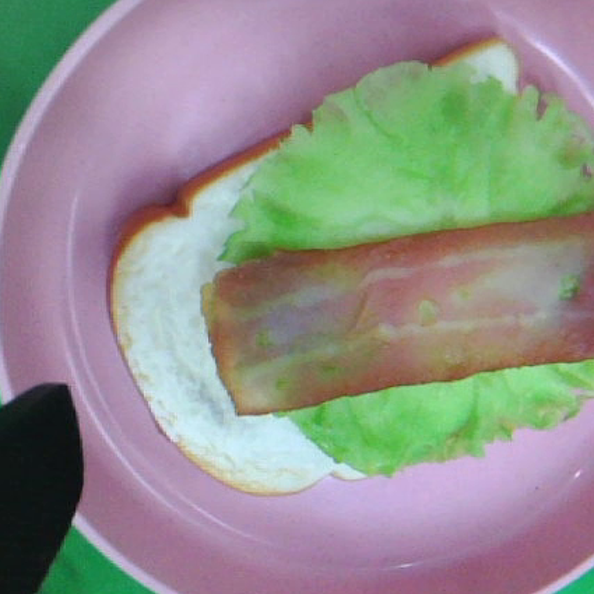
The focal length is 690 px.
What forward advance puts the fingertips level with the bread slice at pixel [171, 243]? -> 0.073 meters
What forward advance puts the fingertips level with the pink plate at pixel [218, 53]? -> 0.092 meters
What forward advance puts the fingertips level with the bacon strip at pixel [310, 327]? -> 0.066 meters
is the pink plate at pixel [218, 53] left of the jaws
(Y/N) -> Y
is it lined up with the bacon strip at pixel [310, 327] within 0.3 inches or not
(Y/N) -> N
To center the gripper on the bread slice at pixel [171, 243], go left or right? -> left
